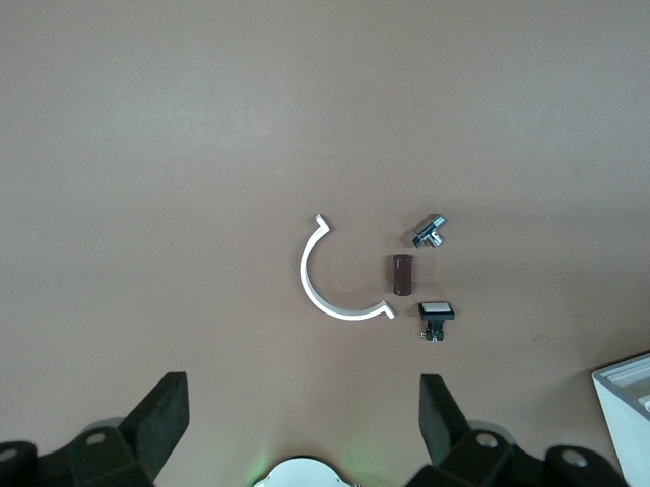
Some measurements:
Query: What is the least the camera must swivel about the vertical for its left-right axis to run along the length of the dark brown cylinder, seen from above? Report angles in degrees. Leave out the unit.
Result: 88
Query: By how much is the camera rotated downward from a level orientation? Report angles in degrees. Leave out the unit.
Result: 77
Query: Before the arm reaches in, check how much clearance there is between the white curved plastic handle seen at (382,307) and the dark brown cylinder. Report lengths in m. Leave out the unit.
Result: 0.020
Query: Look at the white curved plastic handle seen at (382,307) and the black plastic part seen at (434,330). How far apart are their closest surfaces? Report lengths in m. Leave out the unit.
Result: 0.039
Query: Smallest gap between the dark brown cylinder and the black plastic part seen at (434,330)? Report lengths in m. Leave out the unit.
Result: 0.031
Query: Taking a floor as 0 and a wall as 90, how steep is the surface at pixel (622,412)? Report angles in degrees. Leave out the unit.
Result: 87
